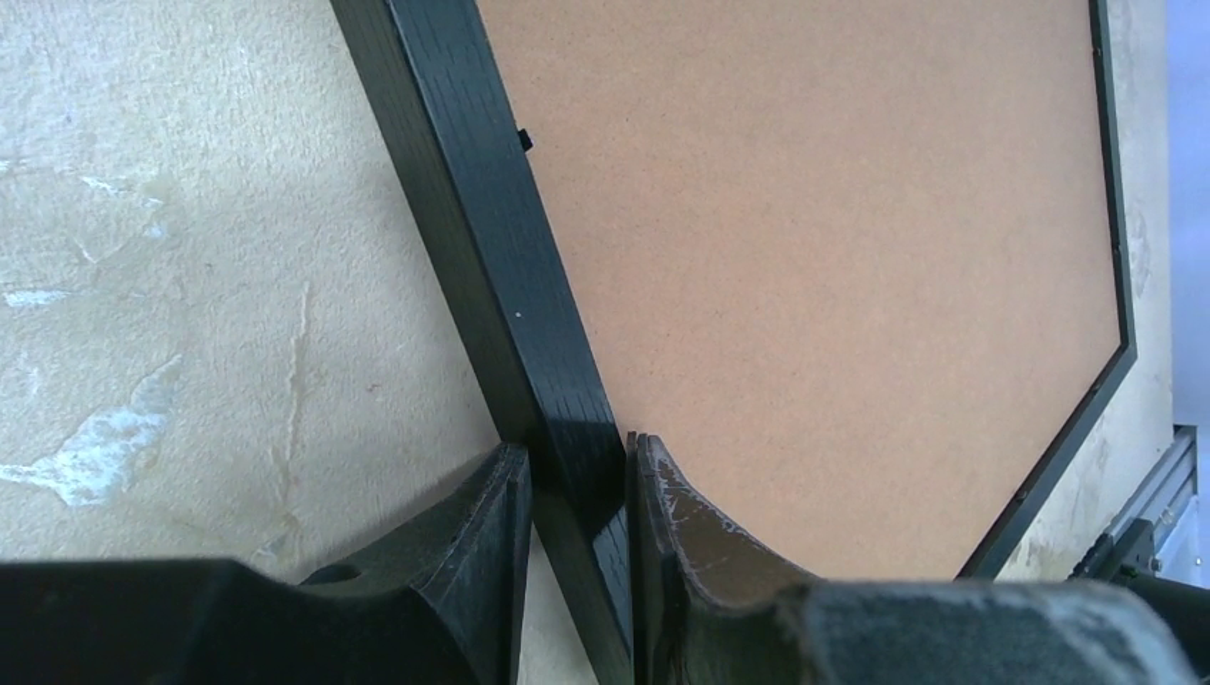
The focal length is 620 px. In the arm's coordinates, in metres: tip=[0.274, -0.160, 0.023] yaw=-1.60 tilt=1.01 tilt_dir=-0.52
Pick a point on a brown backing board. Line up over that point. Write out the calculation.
Brown backing board: pixel (816, 163)
Going straight down, the gripper lands at: (582, 452)
Error right in the picture ≈ 0.091 m
Error up in the picture ≈ 0.087 m
Picture right, in the arm's axes = (cos(yaw), sin(yaw)) = (cos(-1.60), sin(-1.60)) = (-0.029, -1.000)
Picture up, in the arm's axes = (-sin(yaw), cos(yaw)) = (1.000, -0.029)
Move = error right × picture right + error up × picture up = 0.091 × (-0.029, -1.000) + 0.087 × (1.000, -0.029) = (0.084, -0.094) m
New position = tip + move = (0.274, -0.160) + (0.084, -0.094) = (0.358, -0.254) m
Length of the move = √(0.084² + (-0.094)²) = 0.126 m
Lined up before moving (within 0.02 m)? 0.126 ≥ 0.02, so no
